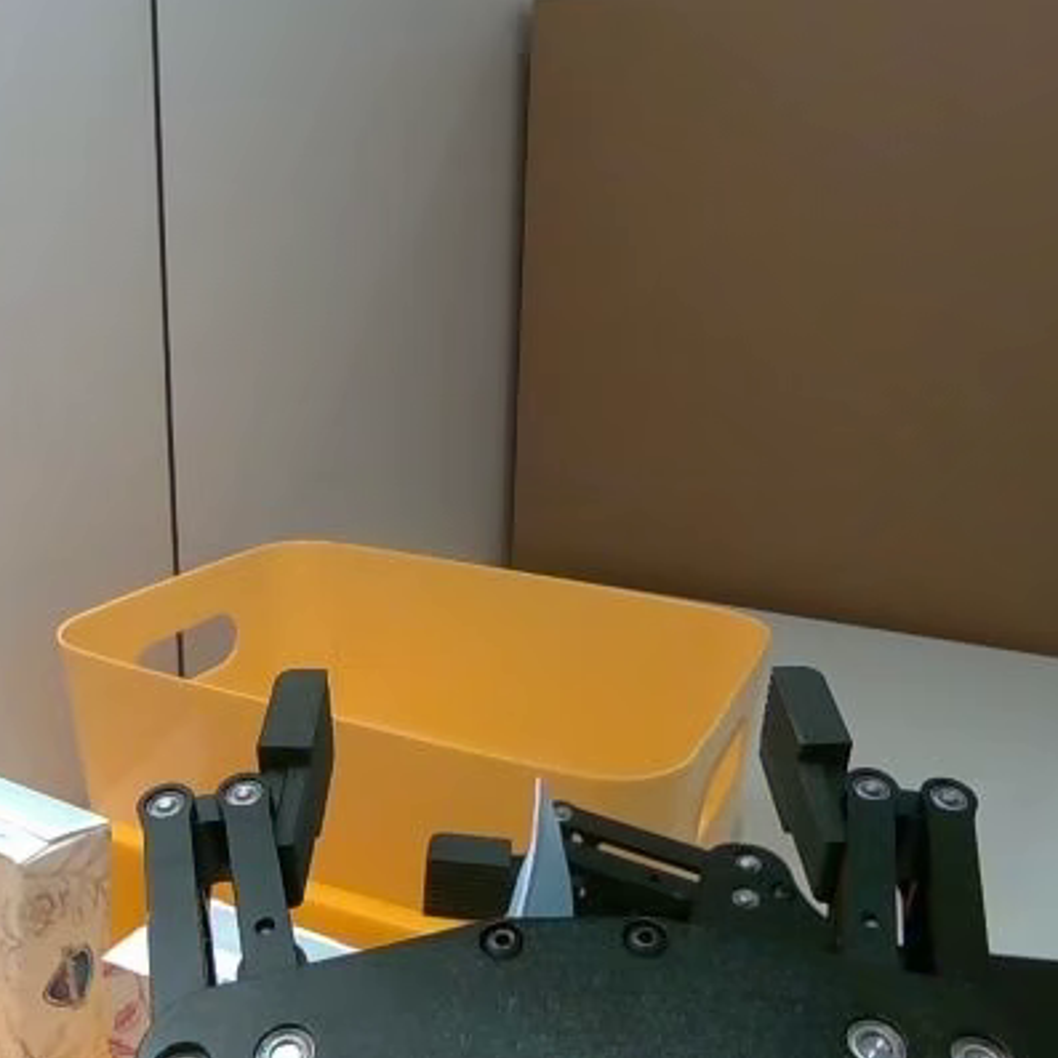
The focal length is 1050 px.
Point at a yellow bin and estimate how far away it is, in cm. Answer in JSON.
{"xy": [483, 680], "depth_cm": 60.0}
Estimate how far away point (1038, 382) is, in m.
0.781
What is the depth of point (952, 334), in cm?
79.9
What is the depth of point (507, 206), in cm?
91.4
